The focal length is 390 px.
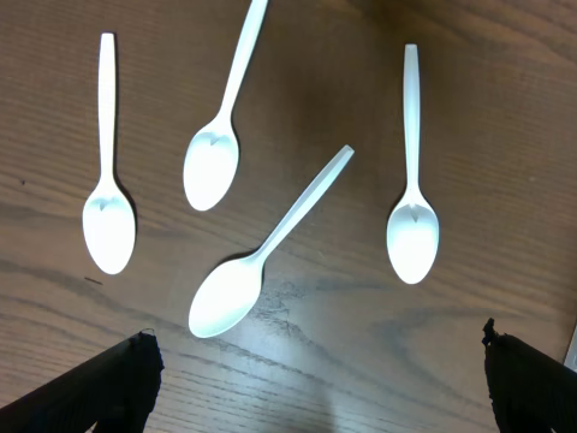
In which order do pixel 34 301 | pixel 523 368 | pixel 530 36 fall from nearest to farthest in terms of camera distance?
pixel 523 368
pixel 530 36
pixel 34 301

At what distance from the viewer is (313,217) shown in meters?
0.28

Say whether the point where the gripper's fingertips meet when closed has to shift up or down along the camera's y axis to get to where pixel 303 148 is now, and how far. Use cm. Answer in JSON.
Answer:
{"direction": "up", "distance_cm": 8.2}

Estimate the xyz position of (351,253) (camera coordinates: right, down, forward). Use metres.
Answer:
(0.046, 0.027, 0.281)

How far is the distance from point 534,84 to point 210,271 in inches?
10.60

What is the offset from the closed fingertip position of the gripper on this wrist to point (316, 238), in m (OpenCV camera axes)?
(0.014, -0.018, 0.187)

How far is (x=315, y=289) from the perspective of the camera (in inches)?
11.18

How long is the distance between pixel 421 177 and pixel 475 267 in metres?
0.08

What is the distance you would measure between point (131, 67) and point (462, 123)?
0.24 meters

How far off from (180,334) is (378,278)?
0.493ft

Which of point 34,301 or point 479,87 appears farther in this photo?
point 34,301

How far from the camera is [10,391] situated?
30.4cm

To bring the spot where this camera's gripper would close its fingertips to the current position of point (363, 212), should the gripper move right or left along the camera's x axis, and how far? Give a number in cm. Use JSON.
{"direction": "right", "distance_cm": 4.8}

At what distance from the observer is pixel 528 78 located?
0.27 meters

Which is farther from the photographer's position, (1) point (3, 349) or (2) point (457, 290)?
(1) point (3, 349)

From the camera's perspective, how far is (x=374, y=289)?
281mm

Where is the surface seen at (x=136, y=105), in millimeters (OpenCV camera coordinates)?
(-107, -79, 286)

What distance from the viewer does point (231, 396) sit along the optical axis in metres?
0.29

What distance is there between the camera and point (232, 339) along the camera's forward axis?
29.0 cm

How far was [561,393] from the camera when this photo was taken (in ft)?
0.21

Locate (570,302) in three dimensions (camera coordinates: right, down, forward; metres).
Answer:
(0.209, 0.064, 0.272)

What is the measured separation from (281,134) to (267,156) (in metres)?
0.02

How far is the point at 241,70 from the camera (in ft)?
0.91

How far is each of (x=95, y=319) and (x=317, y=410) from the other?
0.582ft

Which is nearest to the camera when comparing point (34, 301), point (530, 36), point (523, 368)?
point (523, 368)

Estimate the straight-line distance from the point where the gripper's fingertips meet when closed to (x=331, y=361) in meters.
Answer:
0.21

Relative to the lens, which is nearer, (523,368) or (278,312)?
(523,368)
